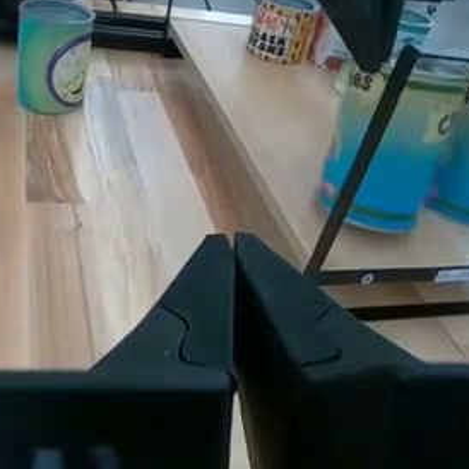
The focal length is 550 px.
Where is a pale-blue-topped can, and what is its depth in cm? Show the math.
Location: (55, 19)
Edge pixels: (17, 54), (89, 59)
Size in pixels = sqrt((89 - 17)^2 + (59 - 54)^2) = 72 px
Real size ≈ 6.2 cm
Depth = focal length * real size / size in pixels = 550 * 6.2 / 72 = 47.4 cm
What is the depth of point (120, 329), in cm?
31.4
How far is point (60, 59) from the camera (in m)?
0.472
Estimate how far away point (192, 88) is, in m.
0.602
